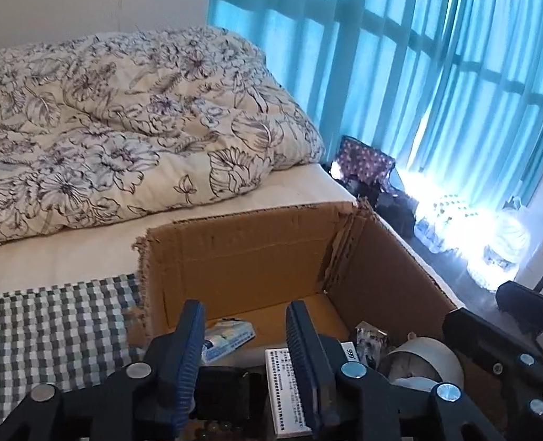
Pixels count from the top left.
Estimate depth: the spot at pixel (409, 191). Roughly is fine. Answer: Its depth is about 2.0 metres.
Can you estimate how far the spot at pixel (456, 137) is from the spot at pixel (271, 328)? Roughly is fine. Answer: About 2.1 metres, straight-line.
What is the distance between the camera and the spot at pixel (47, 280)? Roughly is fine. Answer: 0.4 metres, roughly.
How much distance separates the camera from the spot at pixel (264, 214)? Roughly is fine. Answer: 0.3 metres from the camera.
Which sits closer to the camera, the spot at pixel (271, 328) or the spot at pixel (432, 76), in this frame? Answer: Pretty sure it's the spot at pixel (271, 328).
